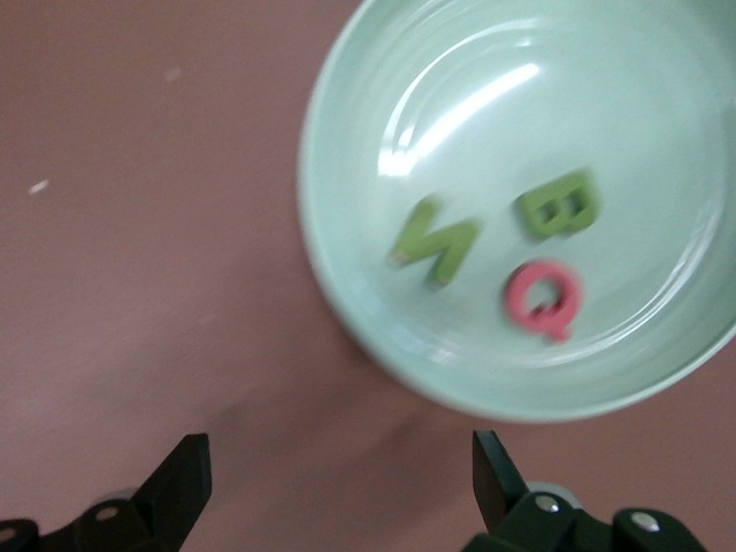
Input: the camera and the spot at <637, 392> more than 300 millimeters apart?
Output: Nope
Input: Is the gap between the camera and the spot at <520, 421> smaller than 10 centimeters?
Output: Nope
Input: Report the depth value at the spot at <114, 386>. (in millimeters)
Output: 216 millimeters
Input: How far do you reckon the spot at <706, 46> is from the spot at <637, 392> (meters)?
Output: 0.144 meters
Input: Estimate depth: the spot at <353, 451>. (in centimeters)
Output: 21.8 centimeters
